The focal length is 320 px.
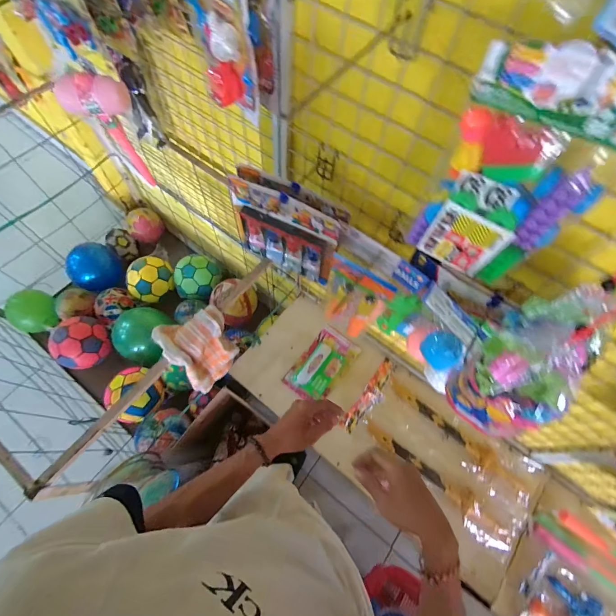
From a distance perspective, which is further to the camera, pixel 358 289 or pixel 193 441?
pixel 193 441

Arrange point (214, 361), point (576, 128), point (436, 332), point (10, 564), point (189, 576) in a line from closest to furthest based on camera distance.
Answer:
point (10, 564) → point (189, 576) → point (576, 128) → point (436, 332) → point (214, 361)

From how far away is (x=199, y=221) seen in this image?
1299 mm

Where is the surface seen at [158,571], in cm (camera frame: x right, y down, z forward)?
(-10.7, 18.9, 22.3)

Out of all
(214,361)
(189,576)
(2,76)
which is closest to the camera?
(189,576)

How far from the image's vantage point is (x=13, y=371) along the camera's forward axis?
1.041 m

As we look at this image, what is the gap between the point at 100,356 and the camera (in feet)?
4.277

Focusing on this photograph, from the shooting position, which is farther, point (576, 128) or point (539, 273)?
point (539, 273)

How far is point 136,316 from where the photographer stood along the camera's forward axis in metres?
1.316

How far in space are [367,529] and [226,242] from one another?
1.244 meters

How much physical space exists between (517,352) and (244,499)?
1.436ft

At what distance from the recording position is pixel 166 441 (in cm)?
106.6

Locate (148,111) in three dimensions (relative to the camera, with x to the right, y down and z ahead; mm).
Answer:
(-414, -508, 822)

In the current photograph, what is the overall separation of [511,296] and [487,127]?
1.118ft

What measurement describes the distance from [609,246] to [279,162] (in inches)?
23.67

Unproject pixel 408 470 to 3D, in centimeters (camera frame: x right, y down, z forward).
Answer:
(13.6, 22.1, 43.1)

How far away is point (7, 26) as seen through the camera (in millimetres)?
956

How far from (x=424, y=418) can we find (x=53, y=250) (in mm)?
1681

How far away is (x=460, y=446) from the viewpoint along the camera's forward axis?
0.940m

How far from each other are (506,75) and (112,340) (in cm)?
143.2

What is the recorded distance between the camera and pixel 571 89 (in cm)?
29.4

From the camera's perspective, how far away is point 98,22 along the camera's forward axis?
1.670ft

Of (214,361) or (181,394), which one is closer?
(214,361)
